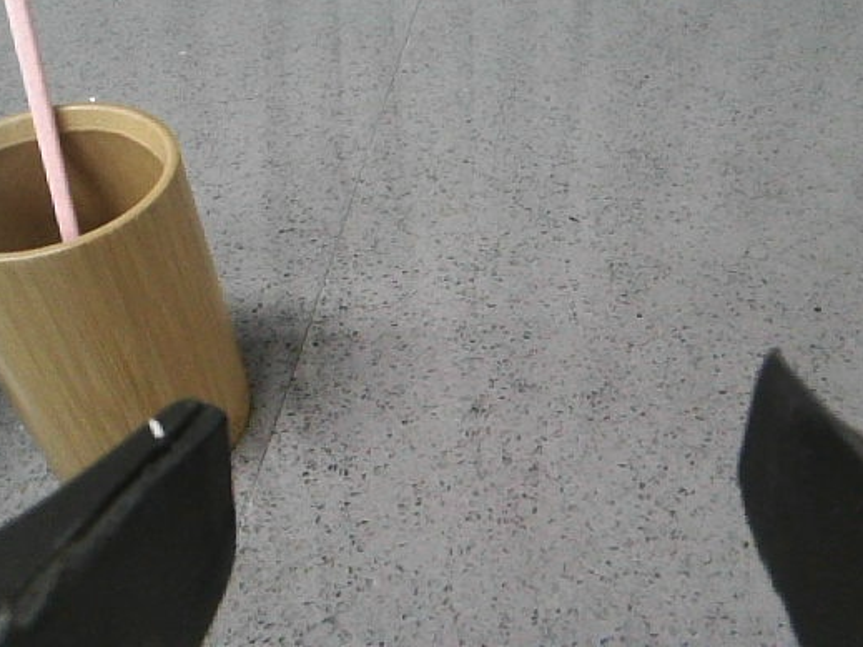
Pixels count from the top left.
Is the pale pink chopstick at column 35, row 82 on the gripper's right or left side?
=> left
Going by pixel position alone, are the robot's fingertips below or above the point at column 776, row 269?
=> below
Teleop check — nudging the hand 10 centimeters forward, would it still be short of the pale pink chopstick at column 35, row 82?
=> yes
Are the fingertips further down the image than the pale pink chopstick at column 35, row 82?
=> yes
